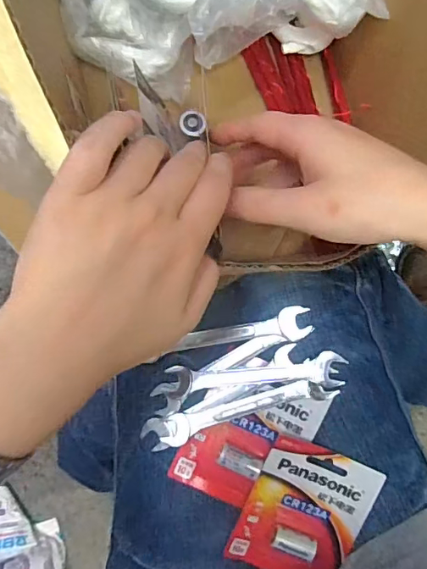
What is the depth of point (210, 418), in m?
0.383
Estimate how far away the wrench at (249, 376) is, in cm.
38.5
